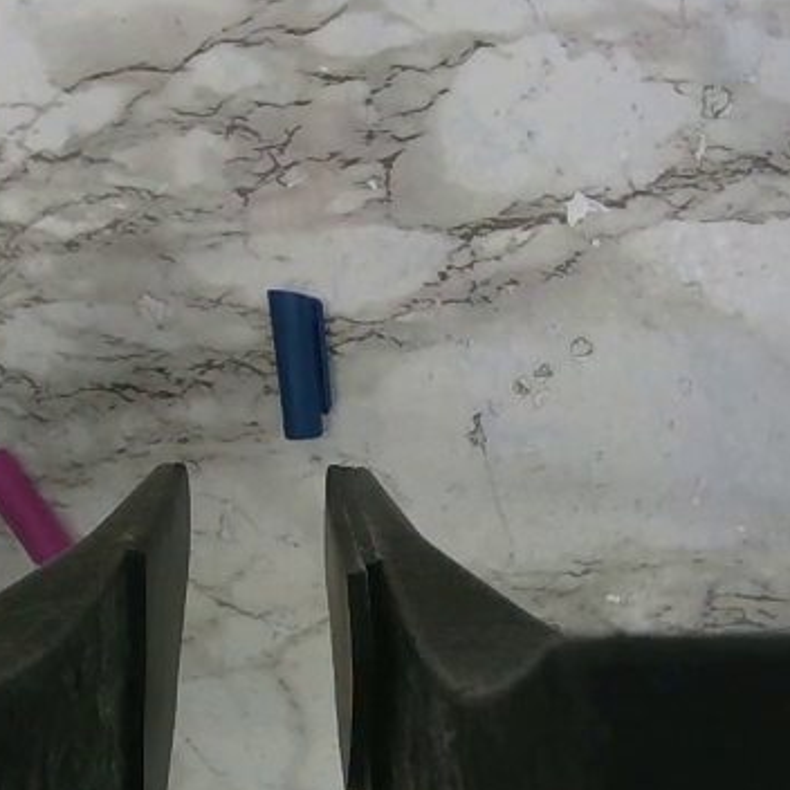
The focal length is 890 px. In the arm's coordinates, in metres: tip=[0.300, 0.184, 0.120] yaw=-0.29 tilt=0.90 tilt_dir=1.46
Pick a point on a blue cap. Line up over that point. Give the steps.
Blue cap: pixel (297, 364)
Where the gripper would land: (347, 437)
Error right in the picture ≈ -0.012 m
Error up in the picture ≈ 0.020 m
Picture right, in the arm's axes = (cos(yaw), sin(yaw)) = (cos(-0.29), sin(-0.29)) = (0.958, -0.286)
Picture up, in the arm's axes = (-sin(yaw), cos(yaw)) = (0.286, 0.958)
Move = error right × picture right + error up × picture up = -0.012 × (0.958, -0.286) + 0.020 × (0.286, 0.958) = (-0.006, 0.023) m
Target = tip + move = (0.300, 0.184) + (-0.006, 0.023) = (0.294, 0.207) m
Length of the move = √((-0.006)² + 0.023²) = 0.024 m
Lined up before the move (within 0.02 m)? 0.024 ≥ 0.02, so no
